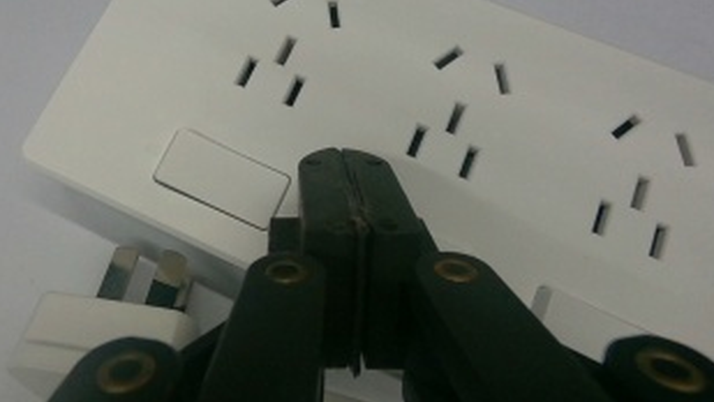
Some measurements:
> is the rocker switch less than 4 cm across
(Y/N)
Y.
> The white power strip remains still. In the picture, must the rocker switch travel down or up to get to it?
Up.
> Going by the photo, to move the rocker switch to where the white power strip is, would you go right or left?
Right.
